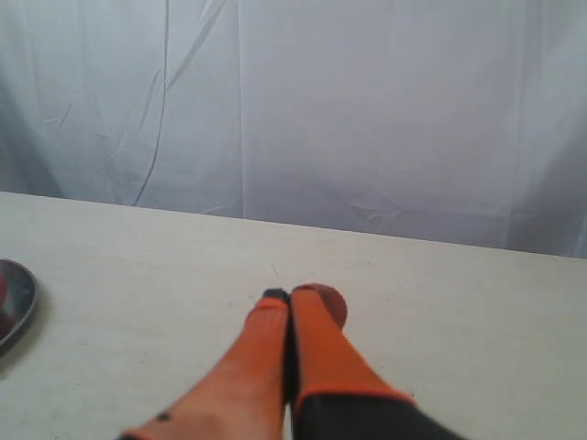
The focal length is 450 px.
> In this picture, how far from the camera is the plate at pixel column 14, row 297? Reply in plain English.
From the look of it, the plate at pixel column 14, row 297 is 49.5 centimeters from the camera.
> In this picture, how far from the camera is pixel column 552, row 353? Reply in plain English.
From the look of it, pixel column 552, row 353 is 45.7 centimeters from the camera.
> In this picture, how far from the camera is pixel column 453, row 187? Reply in plain English.
From the look of it, pixel column 453, row 187 is 79.5 centimeters from the camera.
> In this picture, how far from the camera is pixel column 287, row 47? Reply in plain English.
From the look of it, pixel column 287, row 47 is 77.8 centimeters from the camera.
